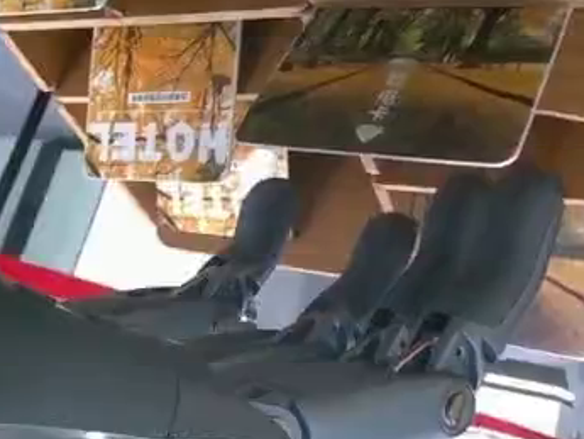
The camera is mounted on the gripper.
**Question:** Distance of the autumn-road card seen at <412, 82> from the lens, in cm? Leave out the unit.
**Answer:** 12.3

**Question:** So how far away from us is the spot at pixel <121, 39> in this picture, in cm? Leave out the unit.
**Answer:** 20.3

**Question:** Checking: how far is the spot at pixel <320, 117> from my camera right now, in cm? Leave out the unit.
**Answer:** 12.7

**Question:** Along the viewing direction, how far away is the spot at pixel <578, 109>, in cm? Leave out the unit.
**Answer:** 13.4

